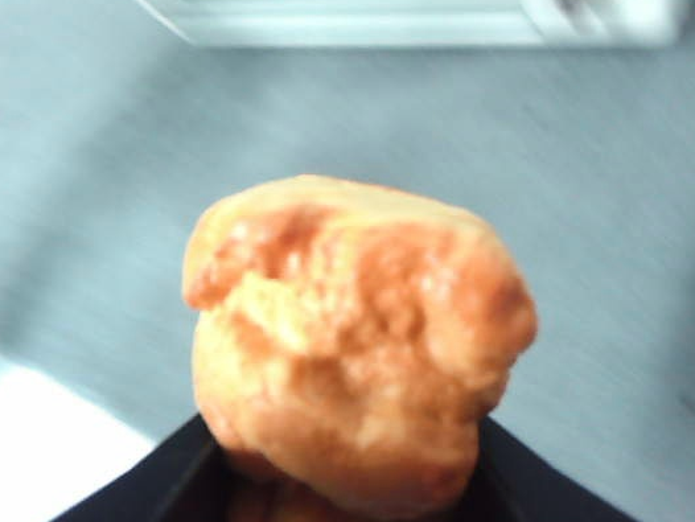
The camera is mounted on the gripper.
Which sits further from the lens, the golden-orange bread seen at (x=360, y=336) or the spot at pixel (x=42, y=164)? the spot at pixel (x=42, y=164)
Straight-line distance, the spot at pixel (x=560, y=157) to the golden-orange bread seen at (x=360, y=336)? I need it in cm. 28.1 cm
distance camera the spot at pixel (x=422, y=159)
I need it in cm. 36.9 cm
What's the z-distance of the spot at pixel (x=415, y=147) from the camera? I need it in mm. 375 mm
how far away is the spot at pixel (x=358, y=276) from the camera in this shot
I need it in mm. 76 mm
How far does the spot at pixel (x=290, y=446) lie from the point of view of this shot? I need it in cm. 7.4 cm
